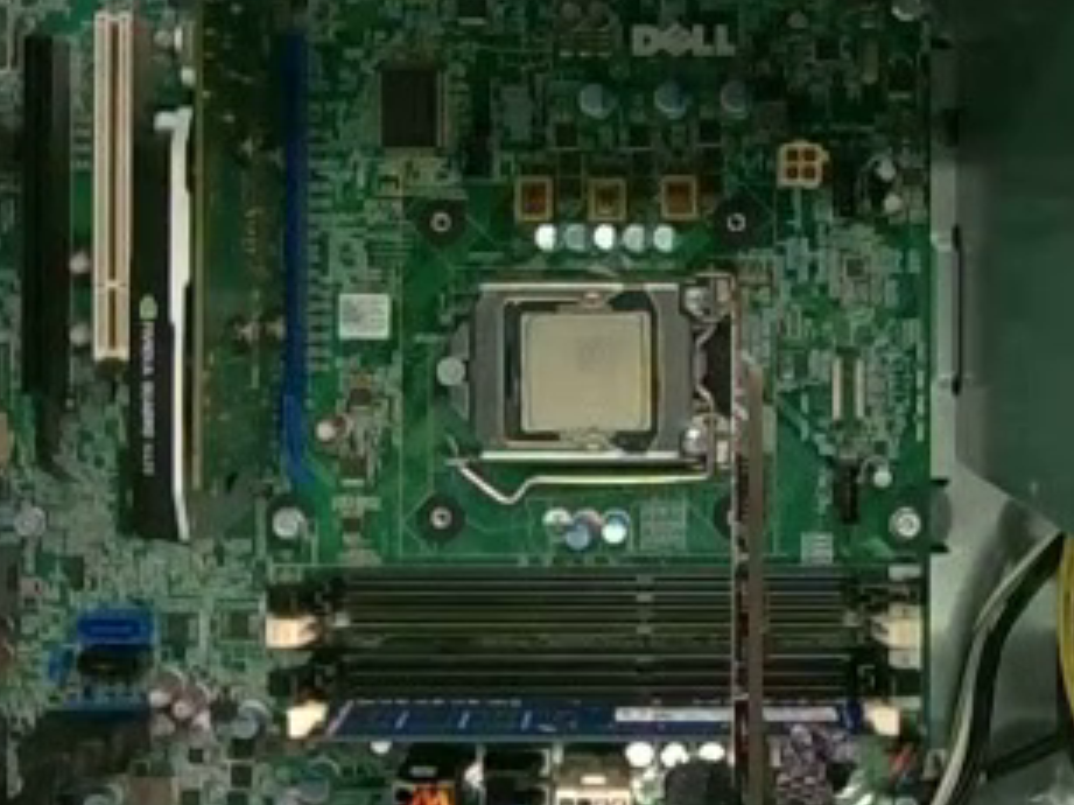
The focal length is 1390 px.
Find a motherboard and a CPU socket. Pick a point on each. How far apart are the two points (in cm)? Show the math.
Motherboard: at (411, 292), depth ≈ 35.3 cm
CPU socket: at (589, 372), depth ≈ 34.7 cm
Offset in the image plane ≈ 5.0 cm
Depth offset = 35.3 - 34.7 = 0.6 cm
Distance = sqrt(offset in the image plane^2 + depth offset^2) = sqrt(5.0^2 + 0.6^2) = 5.0 cm
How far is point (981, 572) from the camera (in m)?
0.362
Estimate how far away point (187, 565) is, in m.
0.351
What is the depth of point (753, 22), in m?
0.353
